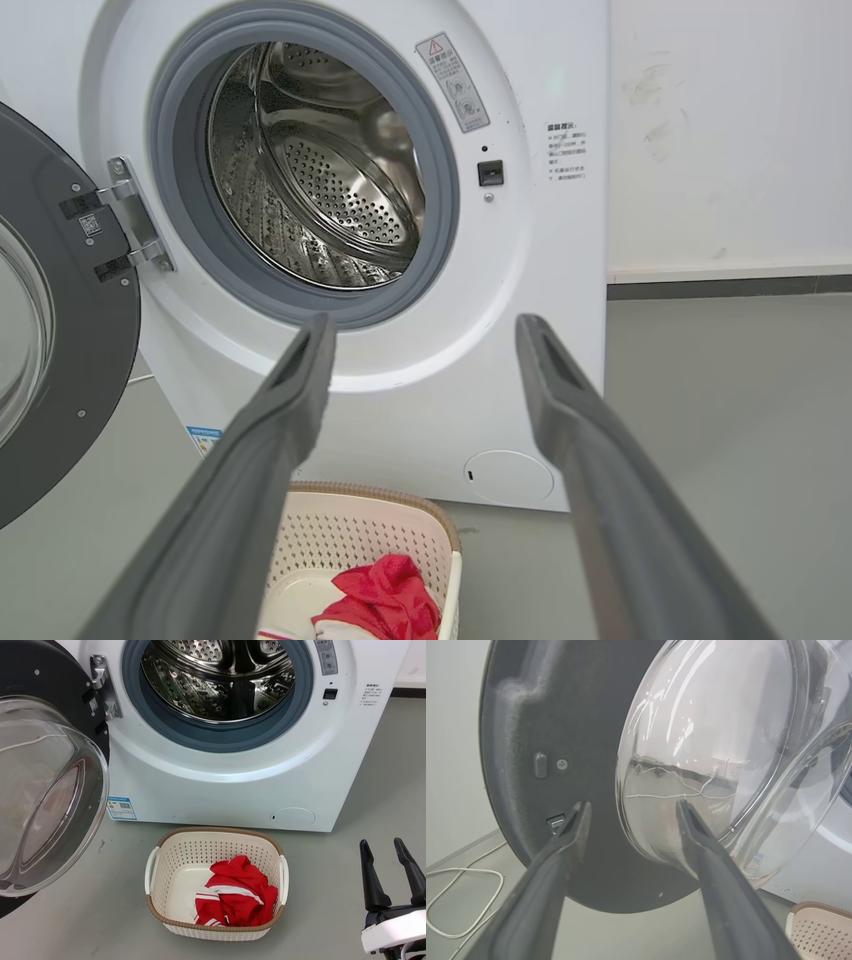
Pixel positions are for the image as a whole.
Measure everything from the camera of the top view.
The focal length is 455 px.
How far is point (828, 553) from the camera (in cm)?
51.9
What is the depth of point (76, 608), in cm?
62.1
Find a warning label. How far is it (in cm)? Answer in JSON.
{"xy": [453, 81], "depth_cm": 38.3}
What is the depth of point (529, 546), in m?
0.601
